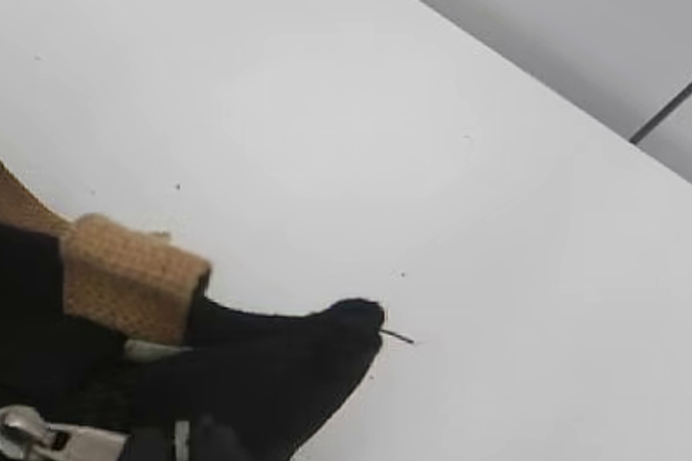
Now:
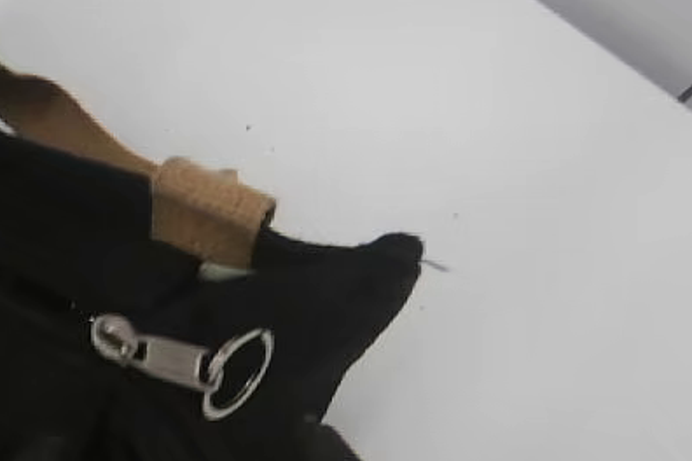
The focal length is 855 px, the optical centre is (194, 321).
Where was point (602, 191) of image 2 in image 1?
[561, 236]
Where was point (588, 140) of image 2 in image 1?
[544, 184]
